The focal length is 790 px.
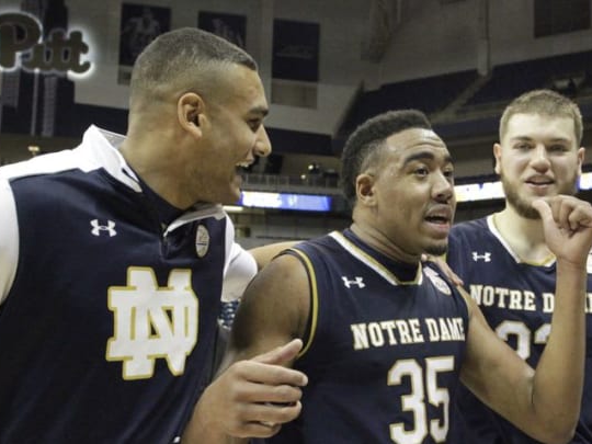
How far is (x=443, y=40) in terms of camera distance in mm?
28803

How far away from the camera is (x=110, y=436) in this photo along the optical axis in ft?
6.51

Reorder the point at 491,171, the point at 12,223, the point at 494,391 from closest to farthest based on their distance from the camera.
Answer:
the point at 12,223 < the point at 494,391 < the point at 491,171

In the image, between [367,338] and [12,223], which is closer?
[12,223]

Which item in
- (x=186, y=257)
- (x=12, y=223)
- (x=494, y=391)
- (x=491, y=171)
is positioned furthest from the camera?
(x=491, y=171)

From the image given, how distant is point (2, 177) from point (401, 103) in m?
27.3

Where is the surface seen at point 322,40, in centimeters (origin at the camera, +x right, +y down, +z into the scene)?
(102, -690, 3005)

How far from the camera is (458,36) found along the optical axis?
28.4 m

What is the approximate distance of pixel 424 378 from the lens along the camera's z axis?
2413mm

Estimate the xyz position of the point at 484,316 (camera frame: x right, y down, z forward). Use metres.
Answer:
(0.70, 0.35, 2.94)

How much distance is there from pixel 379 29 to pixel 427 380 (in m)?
27.9

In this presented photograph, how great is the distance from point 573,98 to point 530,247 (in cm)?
2196

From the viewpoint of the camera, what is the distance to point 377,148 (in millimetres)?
2667

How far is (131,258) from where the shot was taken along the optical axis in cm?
204

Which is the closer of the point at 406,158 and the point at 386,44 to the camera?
the point at 406,158

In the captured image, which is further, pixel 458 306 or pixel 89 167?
pixel 458 306

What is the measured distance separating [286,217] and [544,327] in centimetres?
2620

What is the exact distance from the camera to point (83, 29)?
28189mm

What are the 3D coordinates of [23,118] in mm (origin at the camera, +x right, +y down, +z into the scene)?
(-9122, -3454, 26923)

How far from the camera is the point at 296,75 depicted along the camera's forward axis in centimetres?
2964

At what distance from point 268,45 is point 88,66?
643 centimetres

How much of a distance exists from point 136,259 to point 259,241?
26.4 m

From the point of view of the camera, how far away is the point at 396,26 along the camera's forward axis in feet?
98.1
